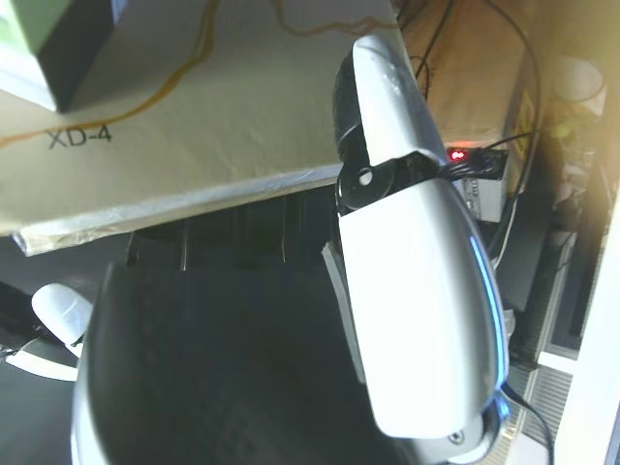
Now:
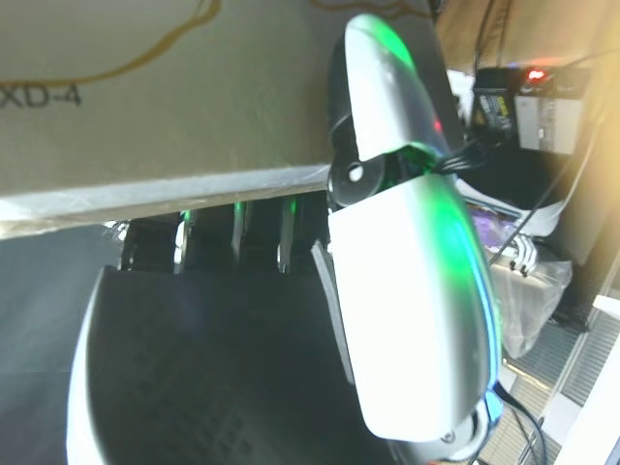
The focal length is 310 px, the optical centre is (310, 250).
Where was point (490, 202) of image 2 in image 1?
hidden
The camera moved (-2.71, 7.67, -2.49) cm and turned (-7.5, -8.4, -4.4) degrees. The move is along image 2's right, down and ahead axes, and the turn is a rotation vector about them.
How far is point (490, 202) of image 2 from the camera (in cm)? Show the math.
In image 1: hidden, so can't triangulate
Depth ≈ 70.6 cm
